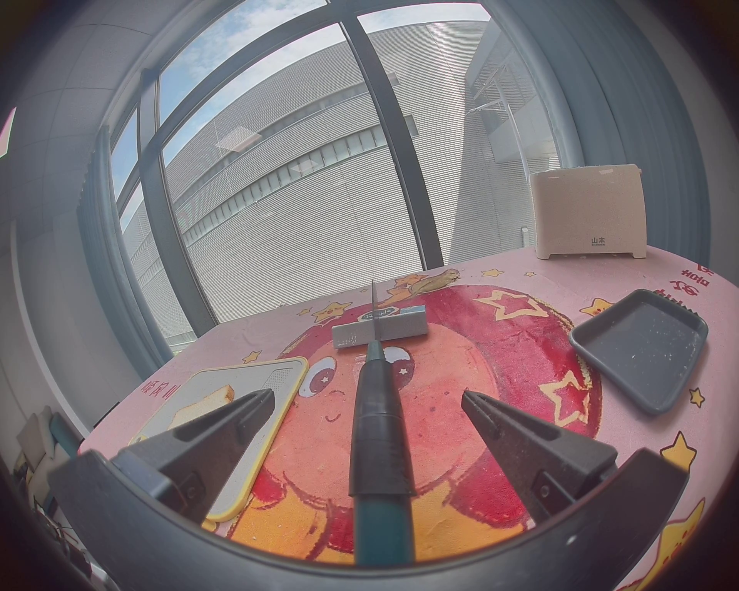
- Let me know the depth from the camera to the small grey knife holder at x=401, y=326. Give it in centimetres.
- 20.6 centimetres
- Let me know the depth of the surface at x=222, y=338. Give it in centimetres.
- 40.5 centimetres
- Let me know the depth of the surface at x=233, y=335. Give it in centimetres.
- 40.2 centimetres
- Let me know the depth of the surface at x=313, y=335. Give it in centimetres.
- 29.3 centimetres
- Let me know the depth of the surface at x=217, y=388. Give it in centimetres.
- 20.7 centimetres
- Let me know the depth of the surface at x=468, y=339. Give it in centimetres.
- 17.9 centimetres
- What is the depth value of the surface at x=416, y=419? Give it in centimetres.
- 11.9 centimetres
